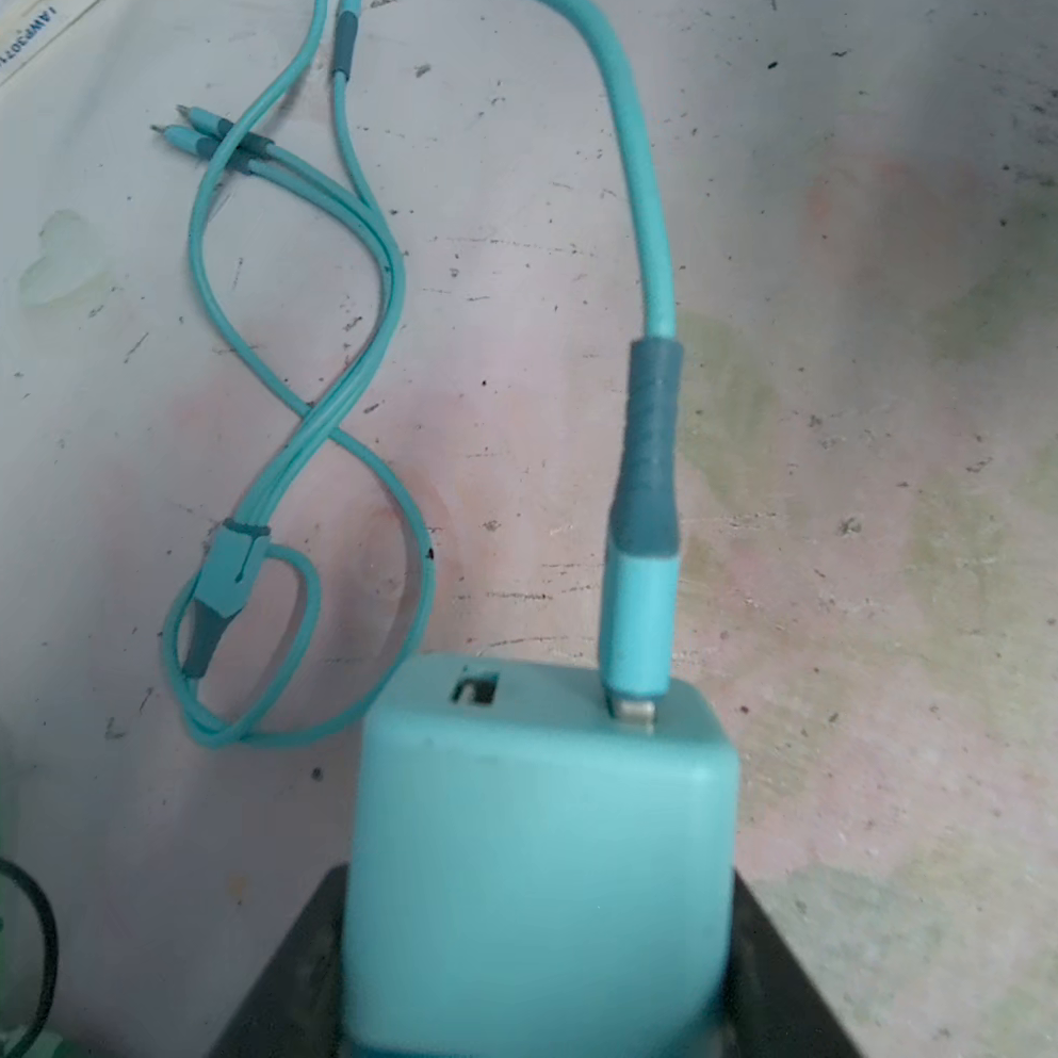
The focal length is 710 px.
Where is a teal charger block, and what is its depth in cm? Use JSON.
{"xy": [538, 909], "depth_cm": 7.1}
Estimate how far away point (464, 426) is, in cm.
19.7
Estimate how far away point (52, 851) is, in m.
0.196
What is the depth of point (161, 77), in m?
0.253
